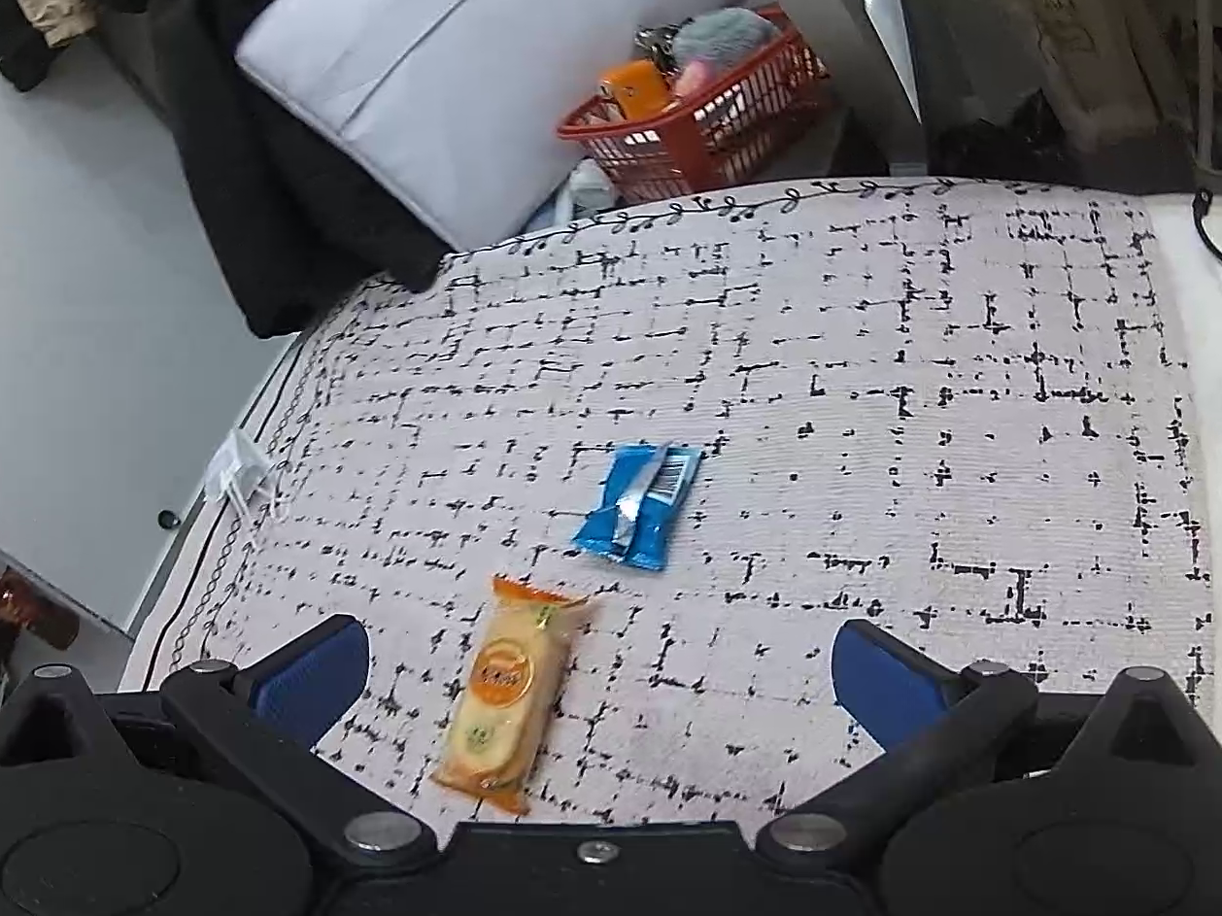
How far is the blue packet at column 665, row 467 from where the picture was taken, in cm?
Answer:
Roughly 34.7 cm.
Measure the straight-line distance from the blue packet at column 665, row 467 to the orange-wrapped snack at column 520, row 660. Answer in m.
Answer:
Roughly 0.114 m.
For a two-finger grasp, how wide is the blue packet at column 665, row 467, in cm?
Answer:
Roughly 3.9 cm.
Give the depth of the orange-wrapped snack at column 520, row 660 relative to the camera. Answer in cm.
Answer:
Roughly 30.3 cm.
